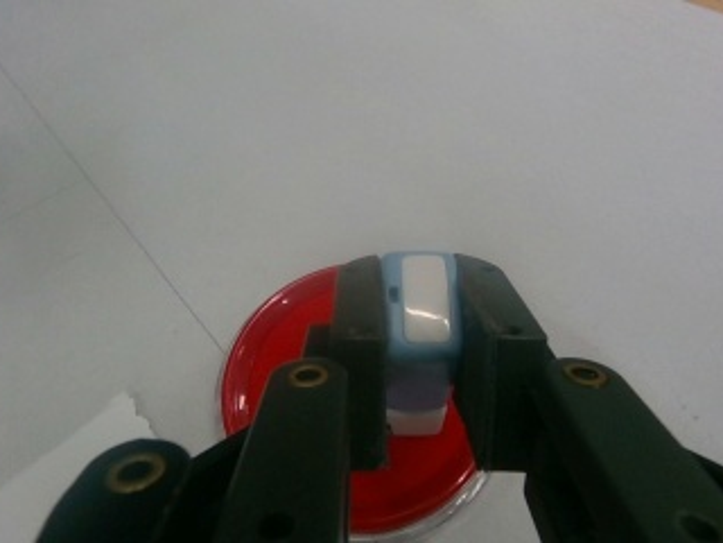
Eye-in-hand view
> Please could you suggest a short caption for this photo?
Gripper holding a small block over a red dish
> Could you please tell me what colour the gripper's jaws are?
The gripper's jaws are a dark, blackish green.
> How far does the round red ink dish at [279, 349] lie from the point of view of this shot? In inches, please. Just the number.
5.6
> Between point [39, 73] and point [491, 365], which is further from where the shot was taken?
point [39, 73]
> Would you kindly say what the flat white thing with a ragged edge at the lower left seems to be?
A torn piece of paper
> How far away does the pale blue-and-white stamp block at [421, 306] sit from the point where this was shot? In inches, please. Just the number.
3.5
